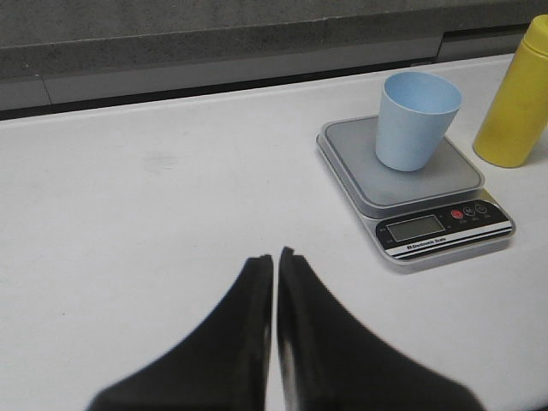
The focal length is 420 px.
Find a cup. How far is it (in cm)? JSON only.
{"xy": [419, 102], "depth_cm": 44.3}
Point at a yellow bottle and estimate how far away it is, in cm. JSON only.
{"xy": [516, 119], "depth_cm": 47.1}
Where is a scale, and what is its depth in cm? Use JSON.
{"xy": [431, 211], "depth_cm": 42.9}
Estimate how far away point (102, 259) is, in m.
0.40
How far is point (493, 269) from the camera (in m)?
0.41
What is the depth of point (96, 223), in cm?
42.9
